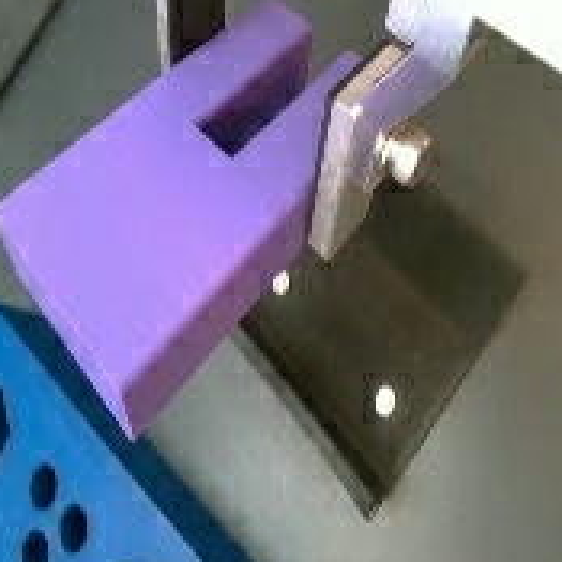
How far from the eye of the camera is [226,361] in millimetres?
308

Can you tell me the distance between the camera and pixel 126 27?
1.223 feet

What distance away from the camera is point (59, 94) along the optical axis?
380 mm

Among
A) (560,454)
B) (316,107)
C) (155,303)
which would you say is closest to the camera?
(155,303)

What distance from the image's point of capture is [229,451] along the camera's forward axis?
0.299 m

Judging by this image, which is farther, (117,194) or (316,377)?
(316,377)

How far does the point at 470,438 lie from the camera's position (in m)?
0.269

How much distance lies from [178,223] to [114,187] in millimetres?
19

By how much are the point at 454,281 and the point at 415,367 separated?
39mm

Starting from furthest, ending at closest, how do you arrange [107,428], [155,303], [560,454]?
[107,428]
[560,454]
[155,303]

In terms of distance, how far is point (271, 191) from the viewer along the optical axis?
0.439ft

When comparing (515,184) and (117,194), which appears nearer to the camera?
(117,194)

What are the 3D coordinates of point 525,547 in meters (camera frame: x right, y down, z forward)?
(0.115, 0.095, 0.256)

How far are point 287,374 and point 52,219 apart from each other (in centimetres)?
17.0

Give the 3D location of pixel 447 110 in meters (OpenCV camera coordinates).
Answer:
(0.096, -0.074, 0.300)

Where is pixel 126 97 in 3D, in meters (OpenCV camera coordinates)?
(-0.115, -0.103, 0.362)

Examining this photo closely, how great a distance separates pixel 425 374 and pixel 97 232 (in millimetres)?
198

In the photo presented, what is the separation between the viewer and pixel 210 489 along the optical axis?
0.298m

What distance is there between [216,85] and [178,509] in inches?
7.23

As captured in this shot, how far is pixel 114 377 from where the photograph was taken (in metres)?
0.105

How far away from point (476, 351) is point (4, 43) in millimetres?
384

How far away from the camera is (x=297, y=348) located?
11.46 inches

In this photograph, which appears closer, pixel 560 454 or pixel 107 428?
pixel 560 454
